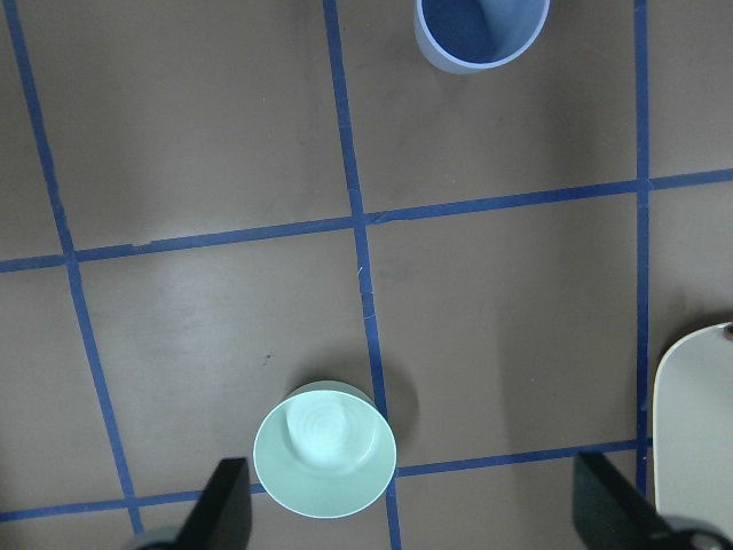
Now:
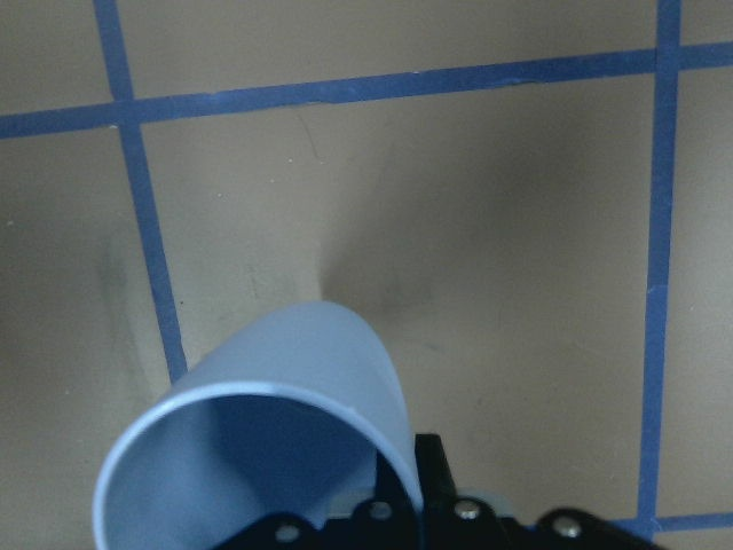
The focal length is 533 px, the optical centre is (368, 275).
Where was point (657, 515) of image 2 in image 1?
[651, 175]
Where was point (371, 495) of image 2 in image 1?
on the gripper
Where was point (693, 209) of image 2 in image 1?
out of view
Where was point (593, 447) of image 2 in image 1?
[607, 125]
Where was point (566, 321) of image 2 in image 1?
[587, 33]
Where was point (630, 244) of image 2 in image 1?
out of view
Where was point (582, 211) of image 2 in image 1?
out of view
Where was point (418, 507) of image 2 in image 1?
on the gripper
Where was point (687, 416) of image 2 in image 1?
[665, 99]
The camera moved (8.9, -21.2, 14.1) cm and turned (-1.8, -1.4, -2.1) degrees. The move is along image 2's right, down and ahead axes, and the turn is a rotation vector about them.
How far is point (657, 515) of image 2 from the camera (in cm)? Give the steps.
In image 1: (651, 175)
Lens distortion: small
Corrected for the turn = (651, 175) rotated by (1.8, 1.4, 2.1) degrees = (674, 167)
Parallax in y = 167 - 515 = -348 px
Pixels from centre = 167 - 275 = -108 px
Depth = (focal length * move down - pixels from centre * move ahead) / parallax = (533 * (-21.2) - (-108) * 14.1) / (-348) = (-11299.6 - (-1522.8)) / (-348) = -9776.8 / (-348) = 28.1 cm
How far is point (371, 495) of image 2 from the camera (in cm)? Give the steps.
In image 1: it moves with the camera, so can't triangulate
Depth ~ 12.4 cm
